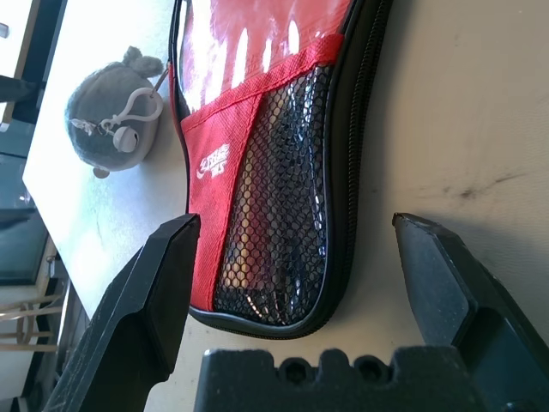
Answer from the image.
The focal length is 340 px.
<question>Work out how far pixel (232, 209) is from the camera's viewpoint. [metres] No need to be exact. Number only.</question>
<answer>0.17</answer>
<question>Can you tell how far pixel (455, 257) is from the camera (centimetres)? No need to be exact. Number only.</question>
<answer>9</answer>
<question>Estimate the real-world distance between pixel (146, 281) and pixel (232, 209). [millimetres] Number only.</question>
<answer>93</answer>
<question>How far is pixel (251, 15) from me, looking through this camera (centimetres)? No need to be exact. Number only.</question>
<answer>19</answer>
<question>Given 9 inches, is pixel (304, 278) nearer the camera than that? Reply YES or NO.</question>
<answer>YES.</answer>
